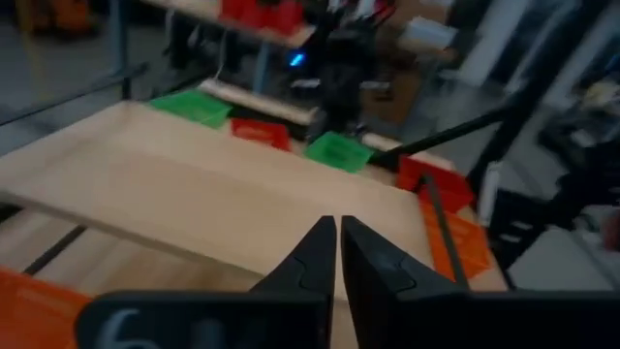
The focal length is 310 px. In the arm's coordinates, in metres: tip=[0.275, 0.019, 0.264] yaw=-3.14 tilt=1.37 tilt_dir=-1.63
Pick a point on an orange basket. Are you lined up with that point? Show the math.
Orange basket: at (42, 306)
Going straight down, the gripper lands: below the image
Gap right in the image ≈ -0.206 m
Gap up in the image ≈ 0.104 m
Image right, in the arm's axes = (cos(yaw), sin(yaw)) = (cos(-3.14), sin(-3.14)) = (-1.000, -0.002)
Image up, in the arm's axes = (-sin(yaw), cos(yaw)) = (0.002, -1.000)
Move = gap right × image right + gap up × image up = -0.206 × (-1.000, -0.002) + 0.104 × (0.002, -1.000) = (0.206, -0.104) m
New position = tip + move = (0.275, 0.019) + (0.206, -0.104) = (0.481, -0.085) m
Length of the move = √(0.206² + (-0.104)²) = 0.231 m
Lined up (within 0.02 m)? 0.231 ≥ 0.02, so no
